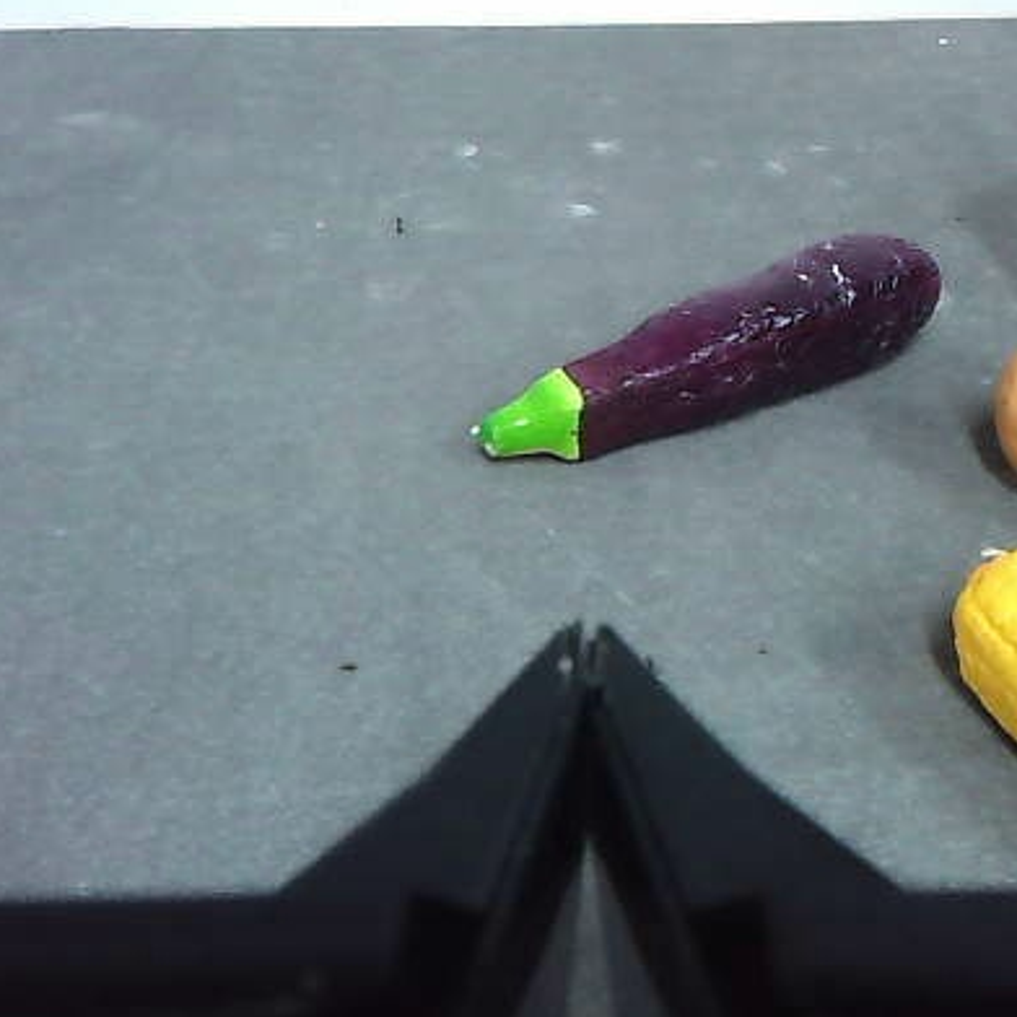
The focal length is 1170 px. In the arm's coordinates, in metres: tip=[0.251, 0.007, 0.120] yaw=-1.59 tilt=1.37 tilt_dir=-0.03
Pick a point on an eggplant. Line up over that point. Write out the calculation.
Eggplant: at (735, 343)
Going straight down, the gripper lands: below the picture
Error right in the picture ≈ 0.048 m
Error up in the picture ≈ 0.218 m
Picture right, in the arm's axes = (cos(yaw), sin(yaw)) = (cos(-1.59), sin(-1.59)) = (-0.019, -1.000)
Picture up, in the arm's axes = (-sin(yaw), cos(yaw)) = (1.000, -0.019)
Move = error right * picture right + error up * picture up = 0.048 * (-0.019, -1.000) + 0.218 * (1.000, -0.019) = (0.217, -0.052) m
New position = tip + move = (0.251, 0.007) + (0.217, -0.052) = (0.468, -0.045) m
Length of the move = sqrt(0.217^2 + (-0.052)^2) = 0.223 m
Lined up before moving (within 0.02 m)? 0.223 >= 0.02, so no
